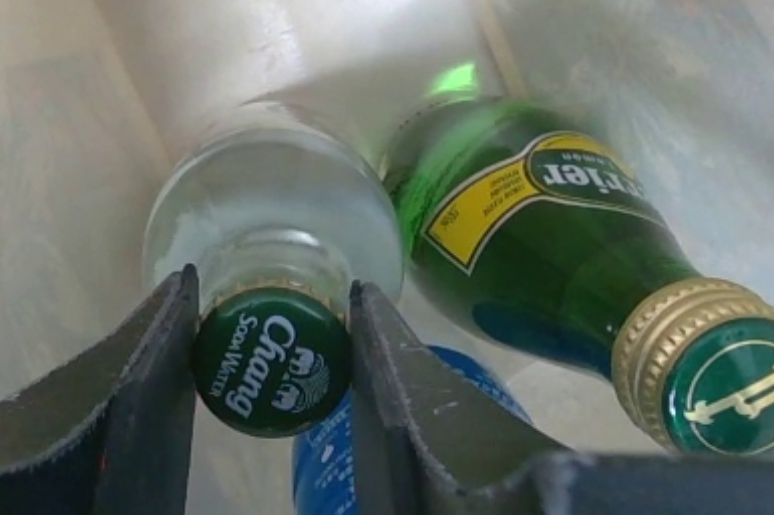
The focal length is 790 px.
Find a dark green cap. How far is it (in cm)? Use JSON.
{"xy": [270, 349], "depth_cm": 12.9}
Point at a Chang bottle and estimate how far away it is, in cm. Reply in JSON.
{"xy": [280, 216], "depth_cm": 16.5}
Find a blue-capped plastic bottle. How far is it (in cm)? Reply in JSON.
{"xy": [320, 449], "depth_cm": 18.6}
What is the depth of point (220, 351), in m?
0.130
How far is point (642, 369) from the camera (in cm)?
12.2
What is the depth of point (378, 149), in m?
0.292
